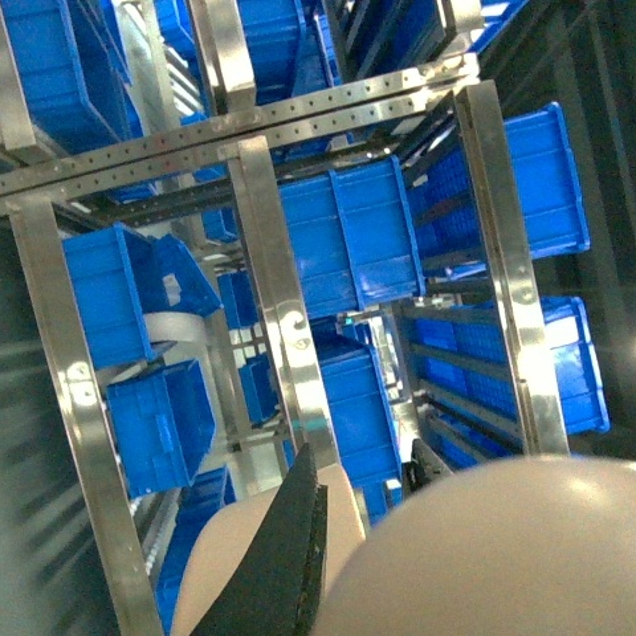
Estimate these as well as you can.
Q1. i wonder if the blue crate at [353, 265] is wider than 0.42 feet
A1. yes

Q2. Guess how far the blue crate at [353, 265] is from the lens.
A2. That's 4.3 feet.

